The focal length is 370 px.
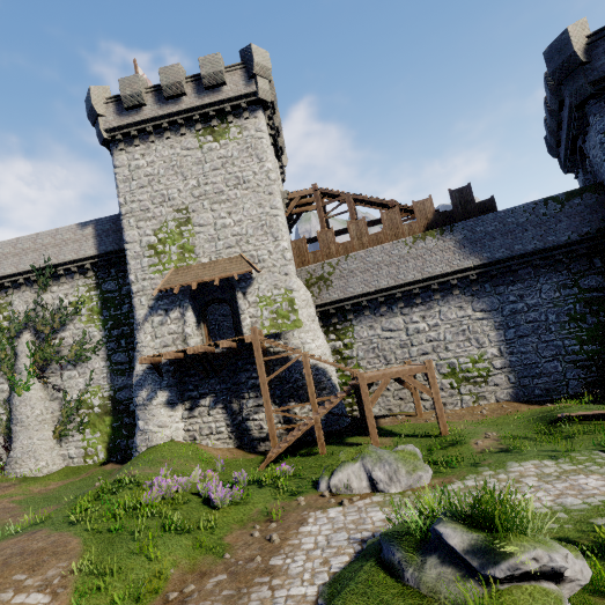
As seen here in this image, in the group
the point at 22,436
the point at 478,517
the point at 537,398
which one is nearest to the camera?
the point at 478,517

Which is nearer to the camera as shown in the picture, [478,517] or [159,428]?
[478,517]

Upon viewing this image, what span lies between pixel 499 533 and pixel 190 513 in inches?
368

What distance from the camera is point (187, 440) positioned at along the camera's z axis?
20.1 metres

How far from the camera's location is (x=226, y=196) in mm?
22369

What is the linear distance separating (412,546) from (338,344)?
55.0ft

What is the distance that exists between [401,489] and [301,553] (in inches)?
164

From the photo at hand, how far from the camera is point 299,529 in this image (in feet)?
31.9

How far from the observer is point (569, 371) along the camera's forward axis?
19174 mm

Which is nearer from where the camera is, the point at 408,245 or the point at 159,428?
the point at 159,428

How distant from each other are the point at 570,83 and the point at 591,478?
17.8m

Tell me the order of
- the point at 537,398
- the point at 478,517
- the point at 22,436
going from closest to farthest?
the point at 478,517 < the point at 537,398 < the point at 22,436

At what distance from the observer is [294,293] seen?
69.6 feet

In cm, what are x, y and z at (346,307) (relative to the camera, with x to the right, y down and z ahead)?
(264, 33, 2269)

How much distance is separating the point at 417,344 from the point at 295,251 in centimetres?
961

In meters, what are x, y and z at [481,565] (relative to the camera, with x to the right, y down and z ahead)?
(2.60, 3.82, 5.26)

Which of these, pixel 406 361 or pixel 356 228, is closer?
pixel 406 361

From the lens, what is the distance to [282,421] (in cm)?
1936

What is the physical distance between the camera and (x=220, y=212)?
72.9ft

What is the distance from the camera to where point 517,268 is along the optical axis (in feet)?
66.1

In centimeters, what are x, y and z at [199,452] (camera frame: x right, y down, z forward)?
(-529, 773, 1829)

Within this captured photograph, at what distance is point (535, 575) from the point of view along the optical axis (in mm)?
5133

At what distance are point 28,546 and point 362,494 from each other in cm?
948
